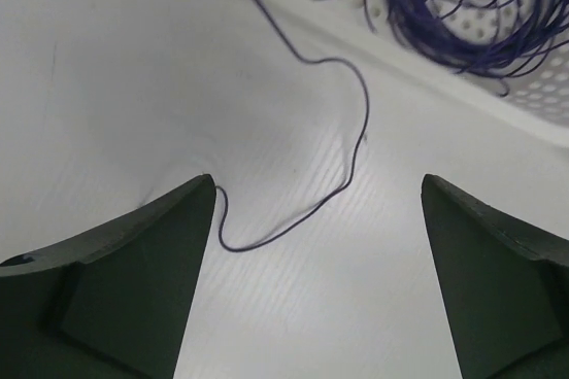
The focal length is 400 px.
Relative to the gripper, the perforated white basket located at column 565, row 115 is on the right.
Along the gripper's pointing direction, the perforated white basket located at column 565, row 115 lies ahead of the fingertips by 6.6 cm.
